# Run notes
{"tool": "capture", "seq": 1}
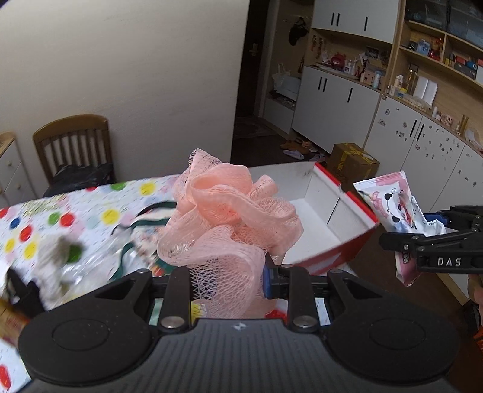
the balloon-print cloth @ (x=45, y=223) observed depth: 378 millimetres
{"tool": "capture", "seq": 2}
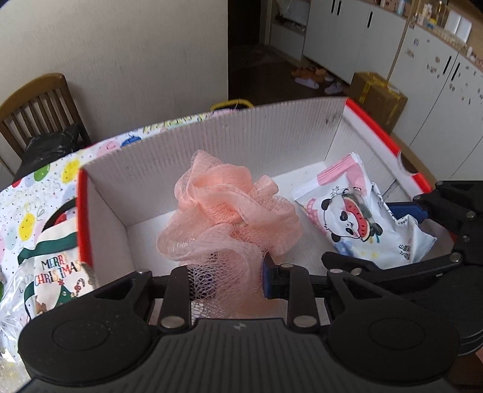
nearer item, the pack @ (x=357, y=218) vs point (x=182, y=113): the pack @ (x=357, y=218)
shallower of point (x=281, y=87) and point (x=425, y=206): point (x=425, y=206)
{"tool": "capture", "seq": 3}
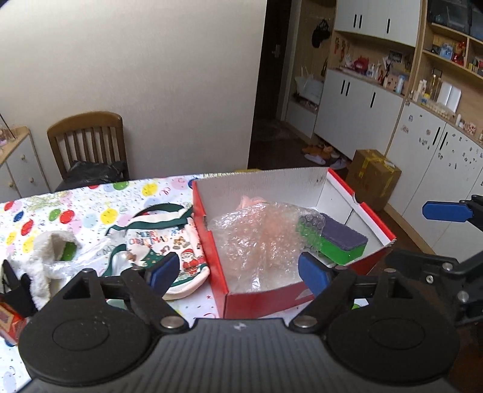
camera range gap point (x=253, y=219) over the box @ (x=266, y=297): 73 millimetres
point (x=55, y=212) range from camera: 406 millimetres
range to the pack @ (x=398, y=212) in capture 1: 180 millimetres
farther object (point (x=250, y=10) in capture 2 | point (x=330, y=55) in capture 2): point (x=250, y=10) in capture 2
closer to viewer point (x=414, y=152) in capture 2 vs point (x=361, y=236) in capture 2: point (x=361, y=236) in capture 2
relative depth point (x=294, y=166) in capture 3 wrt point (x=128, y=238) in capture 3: 1830 millimetres
